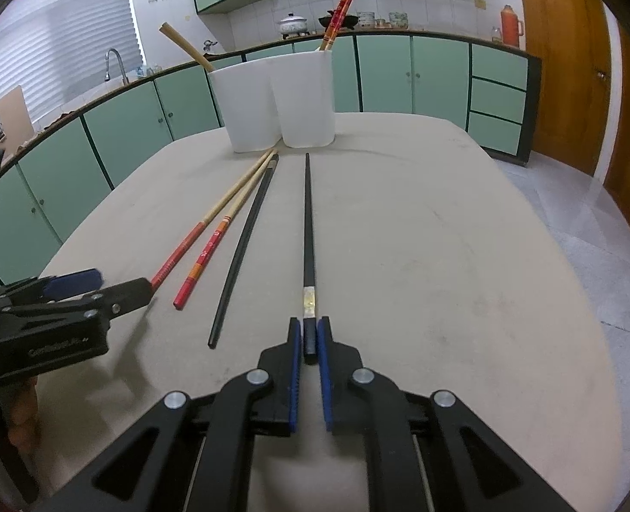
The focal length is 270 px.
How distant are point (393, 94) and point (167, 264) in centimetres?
174.6

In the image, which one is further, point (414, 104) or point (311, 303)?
point (414, 104)

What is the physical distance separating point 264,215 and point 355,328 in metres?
0.123

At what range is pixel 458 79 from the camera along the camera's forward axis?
114.2cm

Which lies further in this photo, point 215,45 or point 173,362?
point 215,45

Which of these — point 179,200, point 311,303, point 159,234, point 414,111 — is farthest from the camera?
point 414,111

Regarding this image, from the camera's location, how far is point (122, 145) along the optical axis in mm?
1089

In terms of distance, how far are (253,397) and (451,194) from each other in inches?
8.45

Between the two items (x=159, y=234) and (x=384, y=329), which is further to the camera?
(x=159, y=234)

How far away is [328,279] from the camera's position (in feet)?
0.500

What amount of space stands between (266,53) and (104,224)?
6.478 ft

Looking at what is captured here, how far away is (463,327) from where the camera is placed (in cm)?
11.7

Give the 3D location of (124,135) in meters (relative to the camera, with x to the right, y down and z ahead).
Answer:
(-1.055, -0.684, 1.070)

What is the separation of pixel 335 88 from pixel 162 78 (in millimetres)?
1150

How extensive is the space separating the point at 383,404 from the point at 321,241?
0.413 ft

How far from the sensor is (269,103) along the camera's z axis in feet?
0.924

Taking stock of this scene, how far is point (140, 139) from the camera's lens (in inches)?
46.19

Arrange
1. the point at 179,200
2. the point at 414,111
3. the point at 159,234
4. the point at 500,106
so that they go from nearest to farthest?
the point at 159,234
the point at 179,200
the point at 500,106
the point at 414,111

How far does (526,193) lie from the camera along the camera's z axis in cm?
105.5

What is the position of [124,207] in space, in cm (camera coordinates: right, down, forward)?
(-25.1, -6.7, 27.9)

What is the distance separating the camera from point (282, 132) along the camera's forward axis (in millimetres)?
308

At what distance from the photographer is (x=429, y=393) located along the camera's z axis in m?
0.097

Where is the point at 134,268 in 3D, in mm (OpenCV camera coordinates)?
(-150, 9, 183)
